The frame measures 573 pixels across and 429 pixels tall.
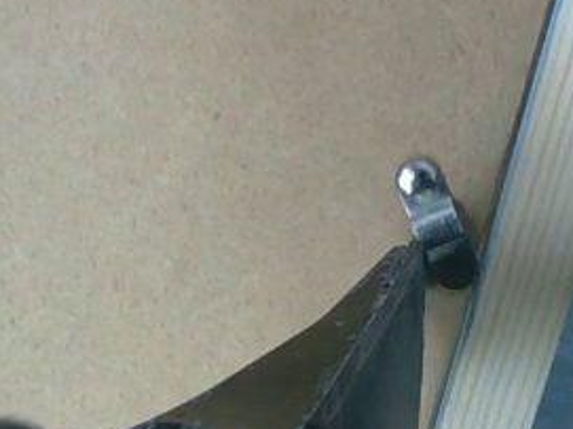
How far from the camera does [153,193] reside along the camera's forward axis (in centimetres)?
16.0

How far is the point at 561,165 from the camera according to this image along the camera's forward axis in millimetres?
142

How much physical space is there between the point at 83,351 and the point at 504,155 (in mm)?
80

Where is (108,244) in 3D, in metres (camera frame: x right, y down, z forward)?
(-0.028, 0.005, 0.164)

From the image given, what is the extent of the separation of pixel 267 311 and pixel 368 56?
0.155 ft

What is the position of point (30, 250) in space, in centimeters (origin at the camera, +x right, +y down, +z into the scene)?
(-4.1, 0.6, 16.8)

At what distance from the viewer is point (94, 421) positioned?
0.576ft

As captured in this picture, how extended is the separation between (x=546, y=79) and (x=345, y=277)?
4.8 centimetres

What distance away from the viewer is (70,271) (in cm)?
16.7

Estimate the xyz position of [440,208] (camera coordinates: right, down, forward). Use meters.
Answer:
(0.025, -0.001, 0.150)

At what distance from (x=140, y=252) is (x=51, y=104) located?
0.091ft

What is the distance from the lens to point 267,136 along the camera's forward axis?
15.3cm

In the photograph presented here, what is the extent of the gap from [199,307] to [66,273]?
23mm

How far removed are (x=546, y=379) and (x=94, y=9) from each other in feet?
0.315

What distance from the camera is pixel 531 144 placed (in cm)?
14.2

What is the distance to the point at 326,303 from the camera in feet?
0.524

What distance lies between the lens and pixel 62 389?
17.5cm

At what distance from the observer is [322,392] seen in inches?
3.45
